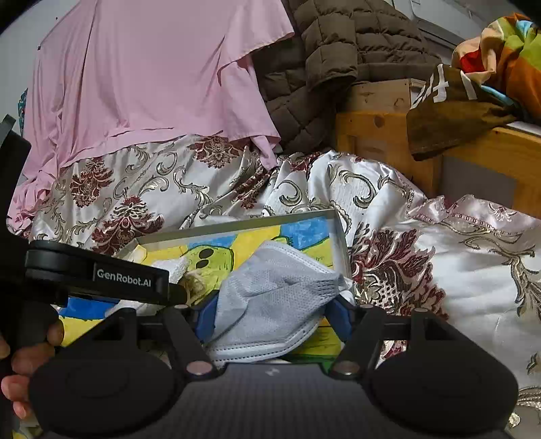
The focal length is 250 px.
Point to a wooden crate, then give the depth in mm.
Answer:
[379, 135], 417 mm

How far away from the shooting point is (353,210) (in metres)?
0.342

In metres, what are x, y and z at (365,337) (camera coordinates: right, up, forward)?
(0.029, -0.032, 0.070)

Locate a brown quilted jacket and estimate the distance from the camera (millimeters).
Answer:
(338, 51), 403 millimeters

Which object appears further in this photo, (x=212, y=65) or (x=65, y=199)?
(x=212, y=65)

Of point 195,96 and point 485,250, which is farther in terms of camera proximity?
point 195,96

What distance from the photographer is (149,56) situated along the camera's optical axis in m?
0.696

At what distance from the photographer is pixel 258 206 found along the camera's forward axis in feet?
1.783

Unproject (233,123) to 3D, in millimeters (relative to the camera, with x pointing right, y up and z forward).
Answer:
(-107, 296, 618)

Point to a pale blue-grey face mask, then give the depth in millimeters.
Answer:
(274, 301), 125 millimeters

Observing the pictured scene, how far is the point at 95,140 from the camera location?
2.447 feet

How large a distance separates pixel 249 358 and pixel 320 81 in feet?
1.714

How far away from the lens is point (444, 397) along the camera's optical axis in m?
0.037

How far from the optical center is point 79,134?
2.334 feet

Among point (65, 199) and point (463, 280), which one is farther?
point (65, 199)

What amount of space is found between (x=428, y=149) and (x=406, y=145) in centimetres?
5.1

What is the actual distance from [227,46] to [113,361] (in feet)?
2.578

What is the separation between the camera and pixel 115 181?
20.57 inches

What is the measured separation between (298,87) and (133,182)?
1.587ft

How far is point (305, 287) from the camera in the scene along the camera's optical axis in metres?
0.124

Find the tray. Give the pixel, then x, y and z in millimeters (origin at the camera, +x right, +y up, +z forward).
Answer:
(237, 225), at (-54, 14, 368)

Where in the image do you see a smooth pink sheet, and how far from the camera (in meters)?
(142, 78), 0.715 meters
